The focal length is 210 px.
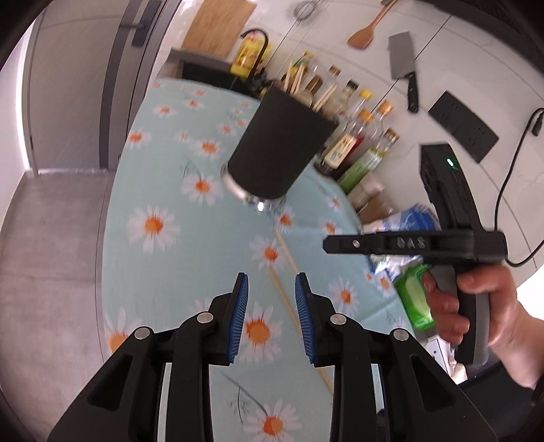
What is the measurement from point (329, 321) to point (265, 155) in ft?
0.75

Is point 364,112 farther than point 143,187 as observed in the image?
Yes

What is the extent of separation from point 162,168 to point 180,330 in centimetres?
26.1

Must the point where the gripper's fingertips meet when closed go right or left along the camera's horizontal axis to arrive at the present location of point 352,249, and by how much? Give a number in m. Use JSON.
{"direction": "right", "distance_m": 0.071}

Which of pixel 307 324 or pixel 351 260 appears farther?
pixel 351 260

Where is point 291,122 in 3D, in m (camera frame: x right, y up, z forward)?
(0.021, 0.122, 0.224)

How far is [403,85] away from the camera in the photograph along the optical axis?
0.38 meters

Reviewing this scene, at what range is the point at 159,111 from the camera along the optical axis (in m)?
0.34

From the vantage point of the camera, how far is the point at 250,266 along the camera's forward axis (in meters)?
0.24

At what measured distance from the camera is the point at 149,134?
0.944 ft

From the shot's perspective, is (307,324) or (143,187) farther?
(143,187)

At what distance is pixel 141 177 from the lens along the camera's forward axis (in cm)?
23.3

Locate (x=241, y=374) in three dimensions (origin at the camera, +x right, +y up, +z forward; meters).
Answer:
(-0.030, -0.137, 0.160)

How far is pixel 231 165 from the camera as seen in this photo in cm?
30.2

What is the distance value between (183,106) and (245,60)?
0.71m

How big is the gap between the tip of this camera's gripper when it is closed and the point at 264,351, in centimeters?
10.6

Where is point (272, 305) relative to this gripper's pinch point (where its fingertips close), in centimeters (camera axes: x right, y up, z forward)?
(0.0, -5.2, 9.4)

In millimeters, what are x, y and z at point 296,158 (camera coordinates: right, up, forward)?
(31, 90, 265)

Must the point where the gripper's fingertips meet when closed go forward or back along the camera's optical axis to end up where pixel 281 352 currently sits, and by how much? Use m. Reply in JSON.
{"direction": "forward", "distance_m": 0.062}

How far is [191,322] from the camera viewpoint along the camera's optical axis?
0.07 meters

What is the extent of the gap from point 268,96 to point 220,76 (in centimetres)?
89.1

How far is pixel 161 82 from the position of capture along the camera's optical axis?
17.29 inches

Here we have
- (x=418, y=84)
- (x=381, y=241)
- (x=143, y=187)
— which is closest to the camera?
(x=381, y=241)

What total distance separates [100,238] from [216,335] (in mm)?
1247

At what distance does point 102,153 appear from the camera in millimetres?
974

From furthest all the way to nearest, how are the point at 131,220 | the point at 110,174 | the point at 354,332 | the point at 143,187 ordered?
the point at 110,174 → the point at 143,187 → the point at 131,220 → the point at 354,332

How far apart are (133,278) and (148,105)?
38.3cm
